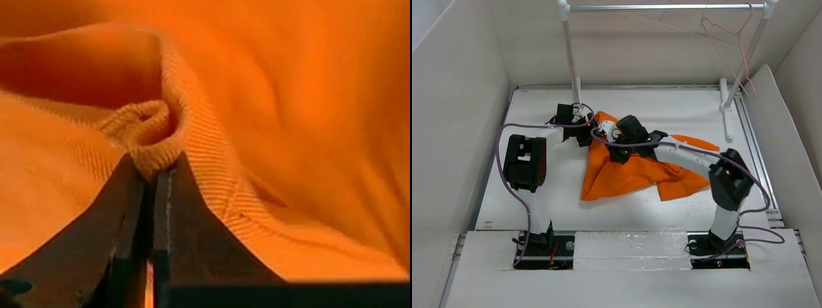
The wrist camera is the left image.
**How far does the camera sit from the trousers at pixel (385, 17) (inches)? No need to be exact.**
10

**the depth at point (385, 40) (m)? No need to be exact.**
0.25

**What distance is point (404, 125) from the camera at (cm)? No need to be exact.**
25

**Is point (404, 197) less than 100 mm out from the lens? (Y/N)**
N.

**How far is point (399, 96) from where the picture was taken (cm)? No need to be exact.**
25

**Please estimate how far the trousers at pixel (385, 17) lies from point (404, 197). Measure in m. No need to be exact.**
0.07

